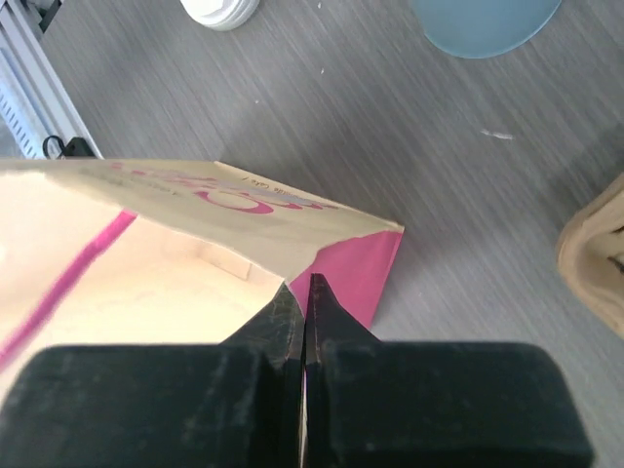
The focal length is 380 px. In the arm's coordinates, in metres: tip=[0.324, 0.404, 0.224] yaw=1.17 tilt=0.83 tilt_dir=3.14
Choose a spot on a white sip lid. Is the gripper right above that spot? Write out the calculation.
White sip lid: at (228, 19)
Going straight down, the gripper lands at: (398, 230)
Offset right in the picture ≈ -0.163 m
Offset up in the picture ≈ 0.193 m
Picture right, in the arm's axes = (cos(yaw), sin(yaw)) = (cos(1.17), sin(1.17)) = (0.390, 0.921)
Picture up, in the arm's axes = (-sin(yaw), cos(yaw)) = (-0.921, 0.390)
Move = offset right × picture right + offset up × picture up = -0.163 × (0.390, 0.921) + 0.193 × (-0.921, 0.390) = (-0.241, -0.075) m
Goal = tip + move = (0.324, 0.404) + (-0.241, -0.075) = (0.083, 0.329) m
Distance to move = √((-0.241)² + (-0.075)²) = 0.252 m
Lined up (within 0.02 m)? 0.252 ≥ 0.02, so no
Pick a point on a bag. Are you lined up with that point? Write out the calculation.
Bag: at (207, 258)
Going straight down, the gripper lands at: (398, 230)
Offset right in the picture ≈ -0.191 m
Offset up in the picture ≈ -0.037 m
Picture right, in the arm's axes = (cos(yaw), sin(yaw)) = (cos(1.17), sin(1.17)) = (0.390, 0.921)
Picture up, in the arm's axes = (-sin(yaw), cos(yaw)) = (-0.921, 0.390)
Move = offset right × picture right + offset up × picture up = -0.191 × (0.390, 0.921) + (-0.037) × (-0.921, 0.390) = (-0.040, -0.190) m
Goal = tip + move = (0.324, 0.404) + (-0.040, -0.190) = (0.284, 0.214) m
Distance to move = √((-0.040)² + (-0.190)²) = 0.194 m
Lined up (within 0.02 m)? 0.194 ≥ 0.02, so no
